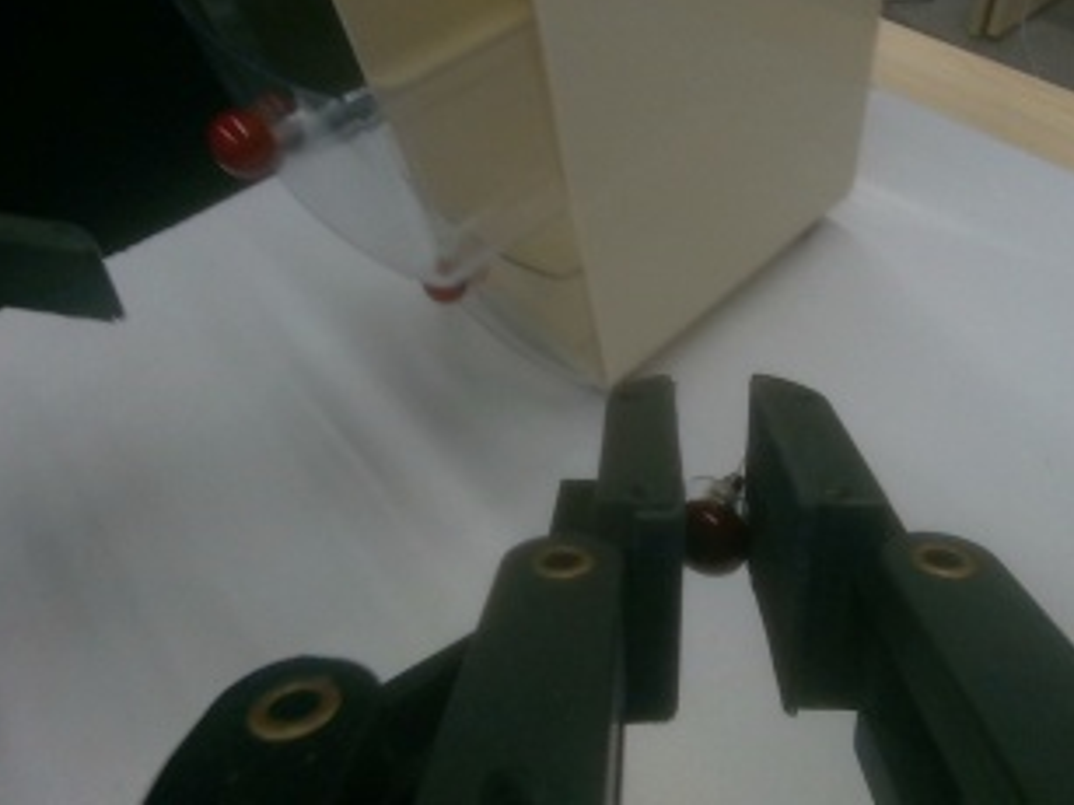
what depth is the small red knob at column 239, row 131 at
That's 20.3 centimetres.

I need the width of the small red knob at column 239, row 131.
Probably around 1.7 centimetres.

